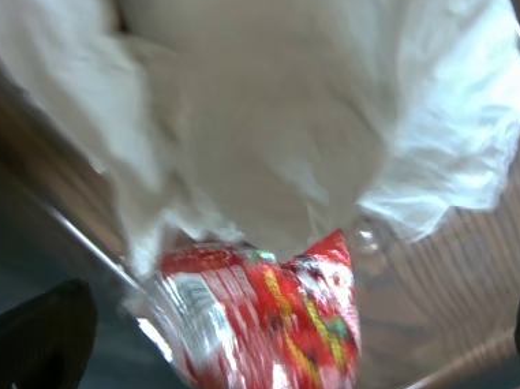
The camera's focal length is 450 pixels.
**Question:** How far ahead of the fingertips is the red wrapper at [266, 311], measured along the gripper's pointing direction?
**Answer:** 0.034 m

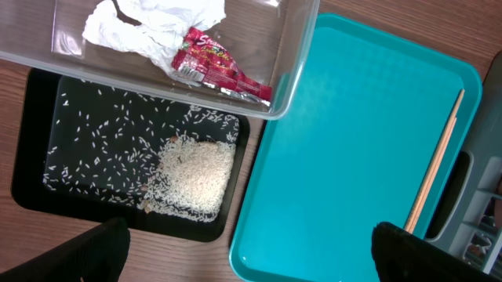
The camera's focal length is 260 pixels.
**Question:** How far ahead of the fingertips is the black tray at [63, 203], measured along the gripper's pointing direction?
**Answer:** 0.207 m

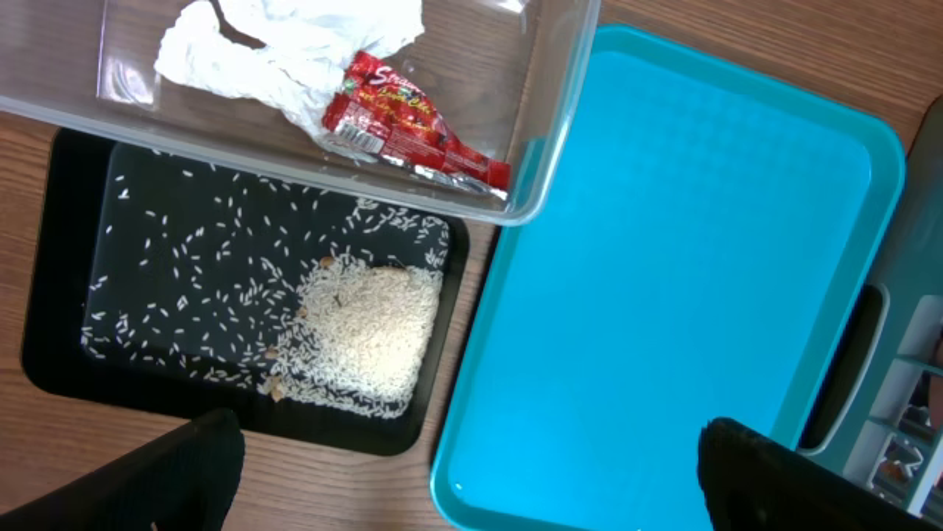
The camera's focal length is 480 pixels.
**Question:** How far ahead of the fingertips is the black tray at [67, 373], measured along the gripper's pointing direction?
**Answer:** 0.204 m

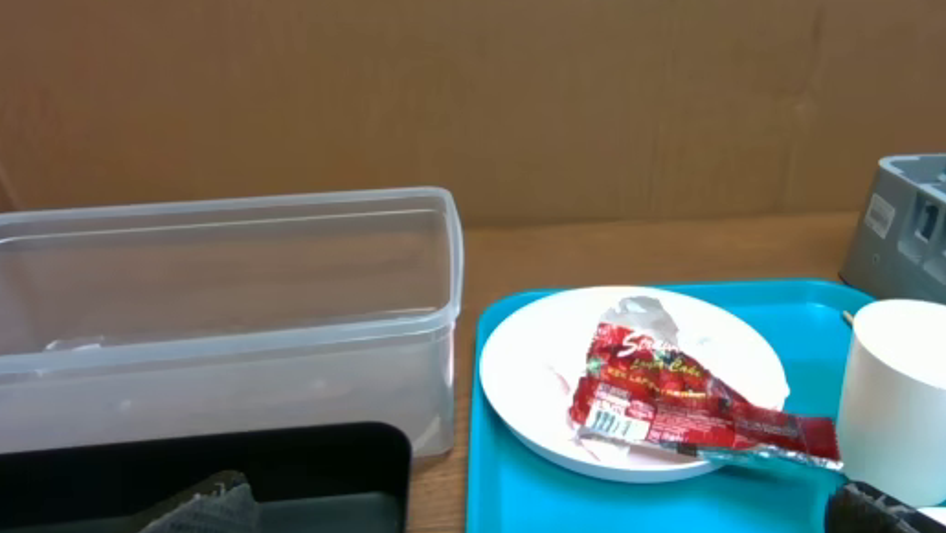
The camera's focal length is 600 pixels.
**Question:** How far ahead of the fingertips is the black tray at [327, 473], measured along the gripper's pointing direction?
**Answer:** 0.161 m

